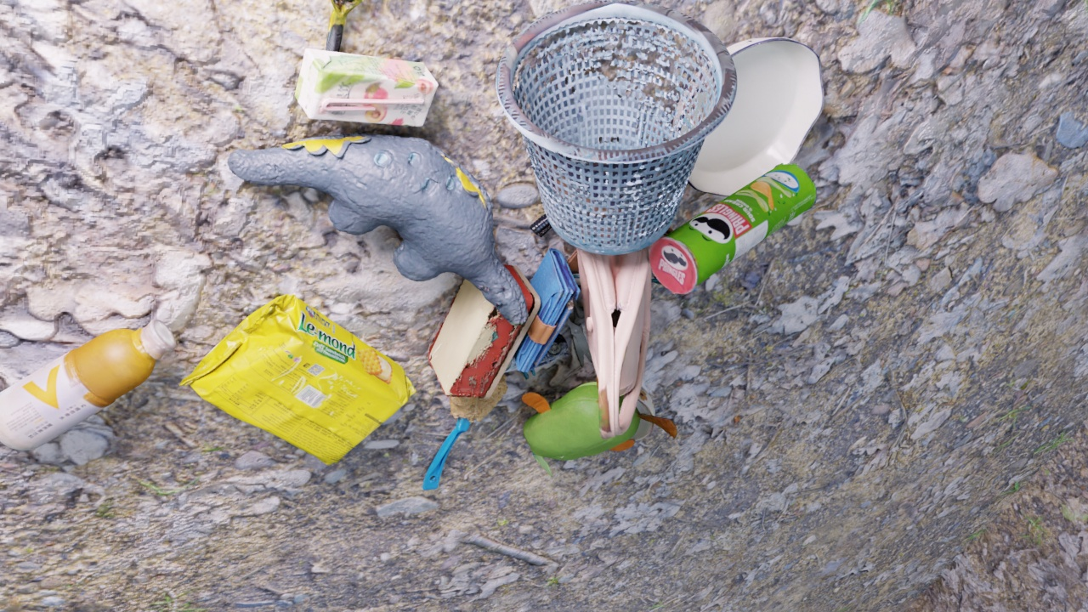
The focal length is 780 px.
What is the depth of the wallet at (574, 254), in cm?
100.5
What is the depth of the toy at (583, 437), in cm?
112.7
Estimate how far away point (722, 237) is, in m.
0.893
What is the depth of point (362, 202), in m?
0.765
